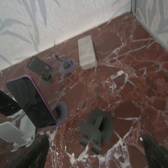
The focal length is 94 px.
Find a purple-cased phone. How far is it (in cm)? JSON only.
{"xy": [31, 100], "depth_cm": 23.9}
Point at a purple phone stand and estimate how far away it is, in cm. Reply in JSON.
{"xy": [61, 111], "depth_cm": 33.2}
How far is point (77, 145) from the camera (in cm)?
26.9
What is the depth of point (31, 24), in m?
0.484
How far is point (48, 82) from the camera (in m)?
0.424
